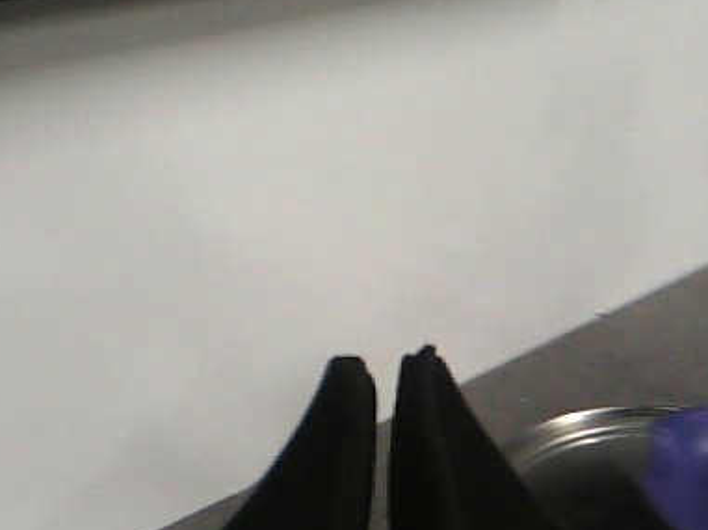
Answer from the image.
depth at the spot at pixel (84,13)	36.9 cm
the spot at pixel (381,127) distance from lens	48.1 cm
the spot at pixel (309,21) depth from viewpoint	43.0 cm
